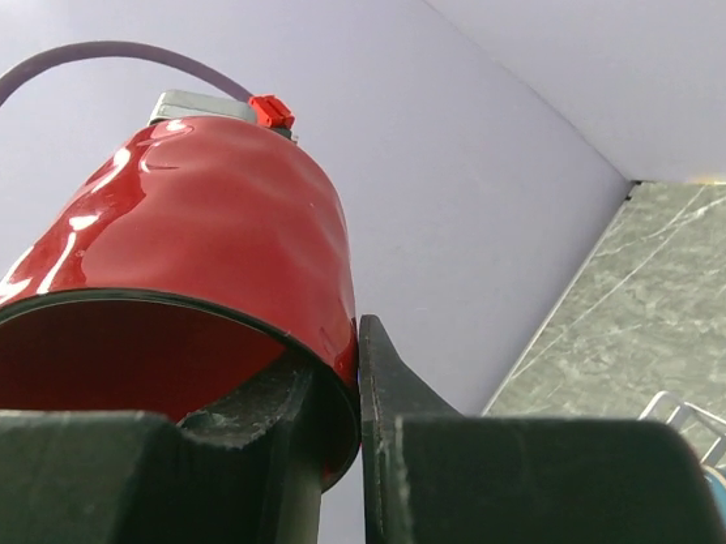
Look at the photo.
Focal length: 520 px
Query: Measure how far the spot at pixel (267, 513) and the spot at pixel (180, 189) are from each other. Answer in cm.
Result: about 7.7 centimeters
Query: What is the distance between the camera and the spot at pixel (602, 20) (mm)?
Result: about 538 millimeters
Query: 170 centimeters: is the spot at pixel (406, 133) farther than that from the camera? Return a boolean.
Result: false
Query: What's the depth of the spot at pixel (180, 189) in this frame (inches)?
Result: about 4.6 inches
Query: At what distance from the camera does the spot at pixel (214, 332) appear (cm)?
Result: about 16.0 centimeters
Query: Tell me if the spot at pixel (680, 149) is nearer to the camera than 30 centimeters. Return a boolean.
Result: false
